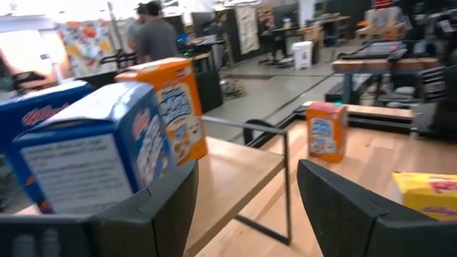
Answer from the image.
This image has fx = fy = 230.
Question: fingers to the blue box at pixel [93, 153] how far
I need it in inches.
Answer: 3.9

